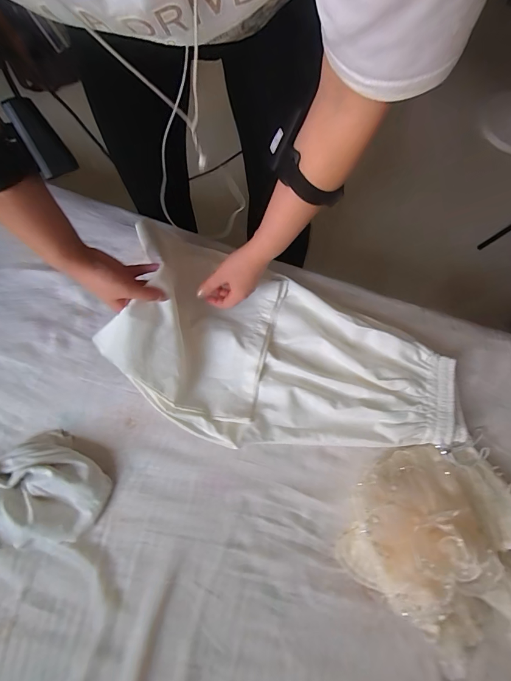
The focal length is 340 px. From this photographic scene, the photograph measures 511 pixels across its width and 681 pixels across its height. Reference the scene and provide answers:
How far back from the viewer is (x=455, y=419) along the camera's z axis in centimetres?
50.7

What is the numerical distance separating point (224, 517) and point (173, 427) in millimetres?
156

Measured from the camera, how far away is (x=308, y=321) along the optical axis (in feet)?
1.840

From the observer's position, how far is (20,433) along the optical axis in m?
0.529

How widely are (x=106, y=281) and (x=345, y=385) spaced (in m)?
0.381

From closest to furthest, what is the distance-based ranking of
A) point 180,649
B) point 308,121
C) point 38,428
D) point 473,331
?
point 308,121, point 180,649, point 38,428, point 473,331

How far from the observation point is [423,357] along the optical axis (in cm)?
54.2

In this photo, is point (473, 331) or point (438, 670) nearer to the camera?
point (438, 670)

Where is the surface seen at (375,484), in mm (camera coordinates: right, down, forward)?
(167, 200, 466)

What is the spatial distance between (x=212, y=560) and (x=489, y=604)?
0.394 metres

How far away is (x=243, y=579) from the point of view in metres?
0.493

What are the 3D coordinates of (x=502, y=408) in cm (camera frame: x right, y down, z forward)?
(41.0, 11.4, 55.7)

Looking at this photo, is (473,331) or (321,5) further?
(473,331)

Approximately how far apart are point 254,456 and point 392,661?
0.333 m

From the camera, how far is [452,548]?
433 mm

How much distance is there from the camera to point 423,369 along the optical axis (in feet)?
1.769

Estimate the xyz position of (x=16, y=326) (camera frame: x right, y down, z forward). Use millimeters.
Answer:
(-405, -24, 567)

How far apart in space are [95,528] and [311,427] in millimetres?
357

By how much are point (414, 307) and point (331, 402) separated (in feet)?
0.829

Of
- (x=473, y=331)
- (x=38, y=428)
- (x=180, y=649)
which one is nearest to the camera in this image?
(x=180, y=649)

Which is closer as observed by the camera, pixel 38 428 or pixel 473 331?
pixel 38 428

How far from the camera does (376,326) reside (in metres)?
0.550

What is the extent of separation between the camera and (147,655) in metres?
0.457
